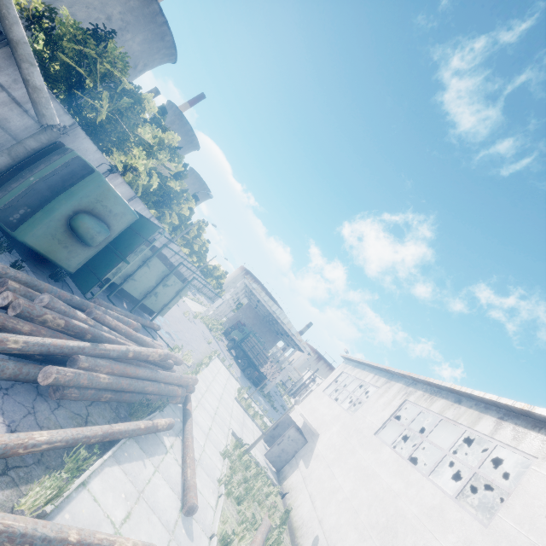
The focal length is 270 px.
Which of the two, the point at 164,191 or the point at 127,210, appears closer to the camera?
the point at 127,210

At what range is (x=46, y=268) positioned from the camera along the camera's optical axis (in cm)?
895

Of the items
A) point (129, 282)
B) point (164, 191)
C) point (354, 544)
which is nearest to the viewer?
point (354, 544)

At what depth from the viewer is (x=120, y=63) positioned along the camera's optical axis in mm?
11727

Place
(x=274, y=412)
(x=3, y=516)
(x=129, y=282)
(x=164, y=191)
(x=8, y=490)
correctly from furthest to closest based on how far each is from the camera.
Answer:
(x=274, y=412), (x=164, y=191), (x=129, y=282), (x=8, y=490), (x=3, y=516)

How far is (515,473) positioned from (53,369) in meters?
17.8

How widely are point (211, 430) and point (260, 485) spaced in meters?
2.84

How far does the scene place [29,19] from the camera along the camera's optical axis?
1130cm

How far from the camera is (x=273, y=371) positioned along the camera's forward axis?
32531mm

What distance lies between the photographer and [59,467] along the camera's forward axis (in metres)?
4.41

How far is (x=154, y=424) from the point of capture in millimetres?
6918

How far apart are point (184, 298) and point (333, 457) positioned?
95.1ft

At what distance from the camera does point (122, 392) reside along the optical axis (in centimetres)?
691

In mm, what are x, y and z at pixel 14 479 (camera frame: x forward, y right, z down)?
(3729, -3536, 2826)

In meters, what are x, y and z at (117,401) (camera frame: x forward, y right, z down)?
(6.82, -3.89, 3.21)

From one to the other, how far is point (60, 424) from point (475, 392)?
11.4 metres

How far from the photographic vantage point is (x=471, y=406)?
9203 millimetres

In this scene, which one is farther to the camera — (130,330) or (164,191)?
(164,191)

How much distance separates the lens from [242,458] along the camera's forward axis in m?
11.4

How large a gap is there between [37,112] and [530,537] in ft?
51.6

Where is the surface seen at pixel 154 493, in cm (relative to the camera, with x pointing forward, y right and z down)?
(583, -252, 471)

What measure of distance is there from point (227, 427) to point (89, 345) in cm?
941

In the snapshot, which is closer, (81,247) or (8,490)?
(8,490)
